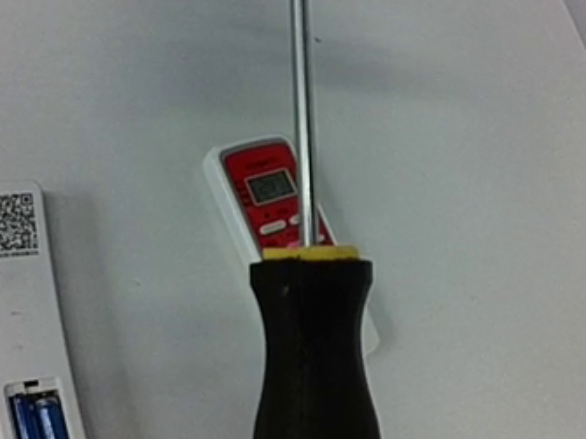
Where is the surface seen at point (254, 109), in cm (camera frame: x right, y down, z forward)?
(-2.3, -6.5, 35.0)

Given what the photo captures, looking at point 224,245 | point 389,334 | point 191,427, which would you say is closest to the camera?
point 191,427

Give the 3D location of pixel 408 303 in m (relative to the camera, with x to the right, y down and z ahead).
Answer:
(0.069, 0.051, 0.354)

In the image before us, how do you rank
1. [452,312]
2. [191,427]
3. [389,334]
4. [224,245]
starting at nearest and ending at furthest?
[191,427] < [224,245] < [389,334] < [452,312]

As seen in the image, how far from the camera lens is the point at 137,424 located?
257 mm

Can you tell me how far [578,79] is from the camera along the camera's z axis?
0.56m

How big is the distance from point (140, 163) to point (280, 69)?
11.8 centimetres

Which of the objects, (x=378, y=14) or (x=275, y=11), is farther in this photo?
(x=378, y=14)

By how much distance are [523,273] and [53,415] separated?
329mm

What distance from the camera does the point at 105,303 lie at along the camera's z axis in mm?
270

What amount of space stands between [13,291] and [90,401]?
0.06 metres

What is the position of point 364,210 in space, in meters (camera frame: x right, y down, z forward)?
(0.043, -0.005, 0.363)

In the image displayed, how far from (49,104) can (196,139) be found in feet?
0.27

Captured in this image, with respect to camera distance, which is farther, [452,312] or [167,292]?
[452,312]

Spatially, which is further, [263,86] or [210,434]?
[263,86]

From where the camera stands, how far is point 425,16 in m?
0.47

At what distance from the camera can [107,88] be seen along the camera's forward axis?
308mm

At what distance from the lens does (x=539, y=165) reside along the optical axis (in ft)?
1.54

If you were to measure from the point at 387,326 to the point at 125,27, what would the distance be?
0.23 meters

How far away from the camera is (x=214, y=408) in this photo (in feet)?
0.91

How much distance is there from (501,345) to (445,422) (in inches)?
2.91

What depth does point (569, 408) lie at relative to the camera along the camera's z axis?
0.39 meters

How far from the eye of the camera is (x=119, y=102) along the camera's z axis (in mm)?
309
